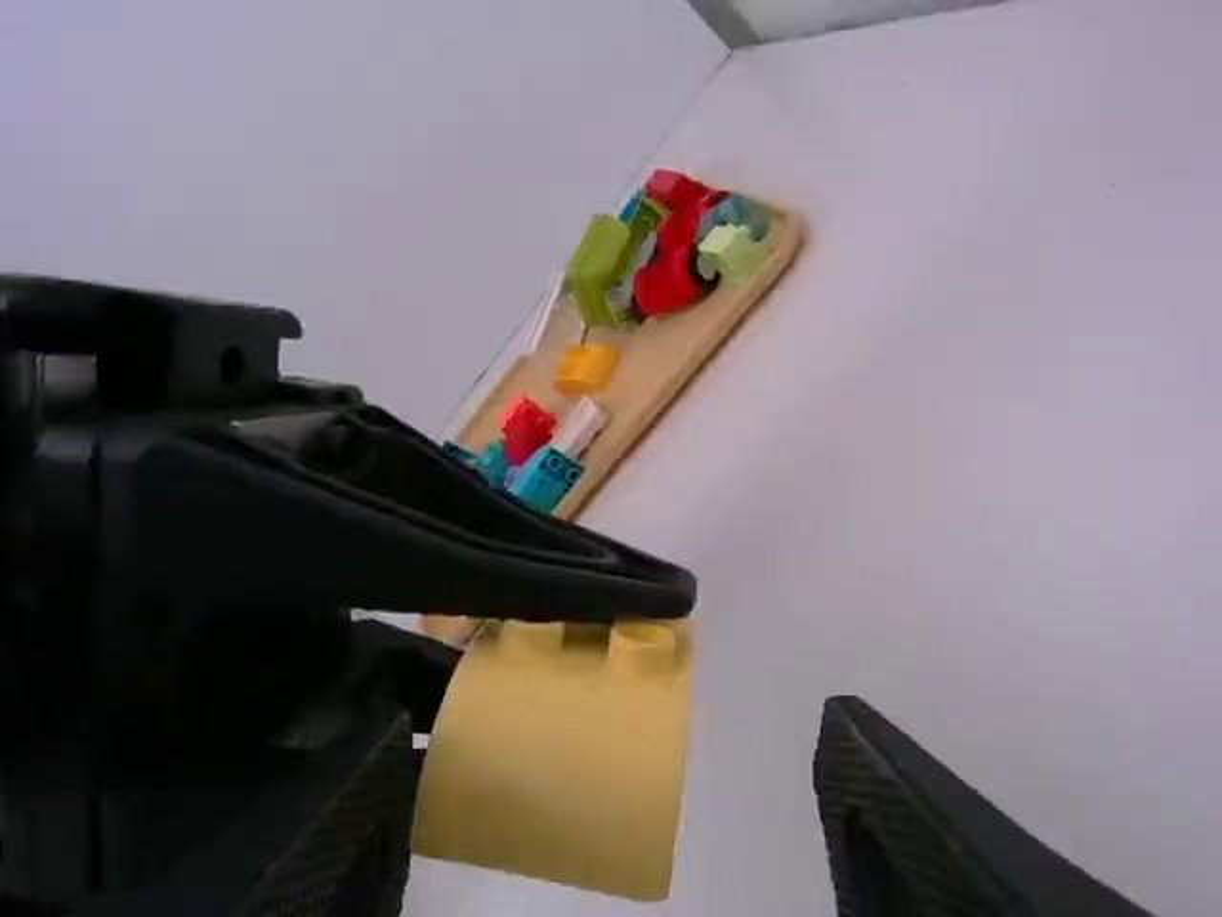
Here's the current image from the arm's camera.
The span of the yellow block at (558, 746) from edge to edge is 3.3 cm.
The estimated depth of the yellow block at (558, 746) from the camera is 9.7 cm.
